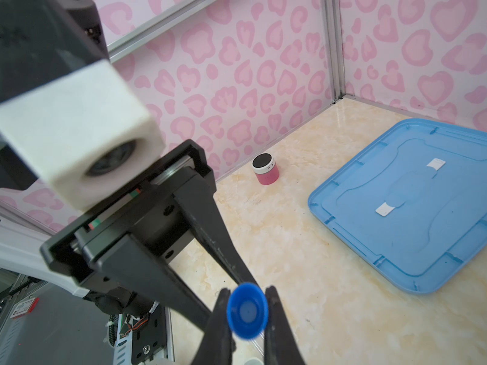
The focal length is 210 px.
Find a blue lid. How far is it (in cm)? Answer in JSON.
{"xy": [248, 303], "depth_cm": 8.1}
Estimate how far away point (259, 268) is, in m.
0.409
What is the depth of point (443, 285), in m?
0.285
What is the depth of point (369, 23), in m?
0.526
